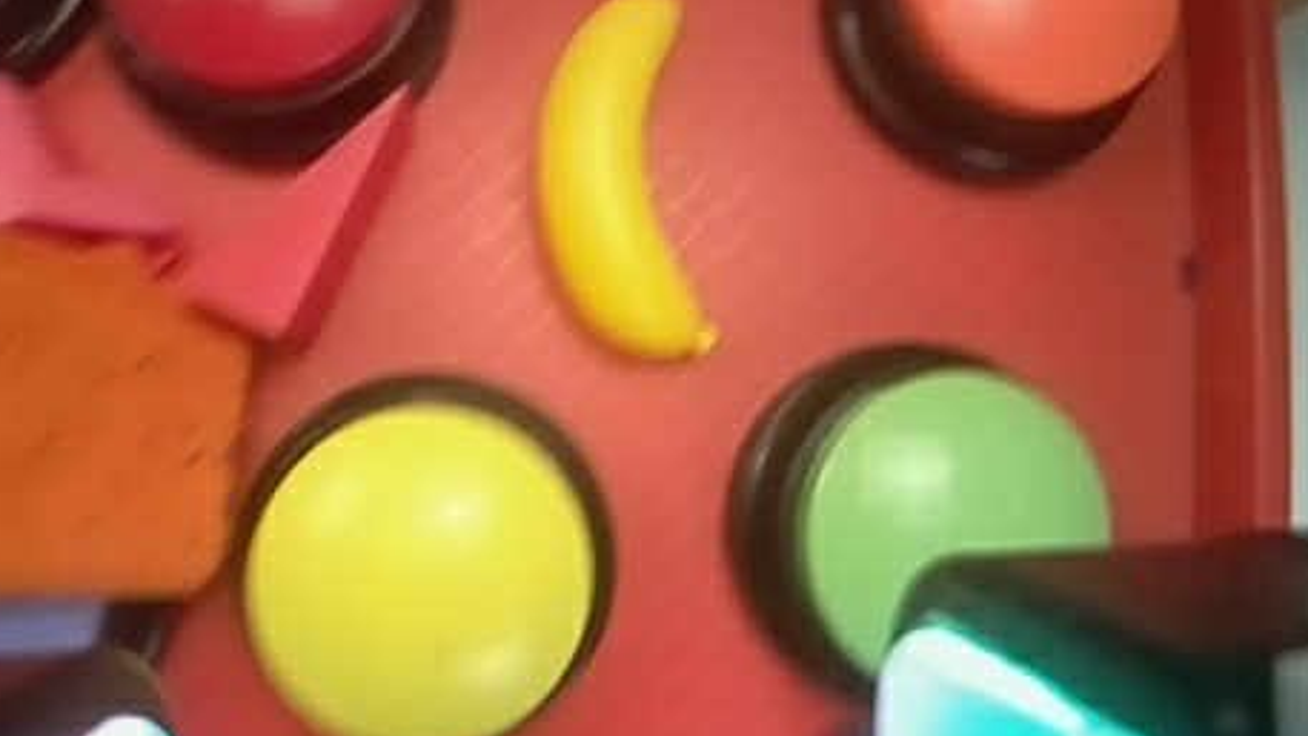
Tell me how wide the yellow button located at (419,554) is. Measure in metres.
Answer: roughly 0.075 metres
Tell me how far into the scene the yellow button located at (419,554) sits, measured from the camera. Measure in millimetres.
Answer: The depth is 193 millimetres.
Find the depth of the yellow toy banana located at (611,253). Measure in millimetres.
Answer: I'd estimate 214 millimetres.
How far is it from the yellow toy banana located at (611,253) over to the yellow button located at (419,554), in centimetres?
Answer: I'd say 7.8 centimetres.
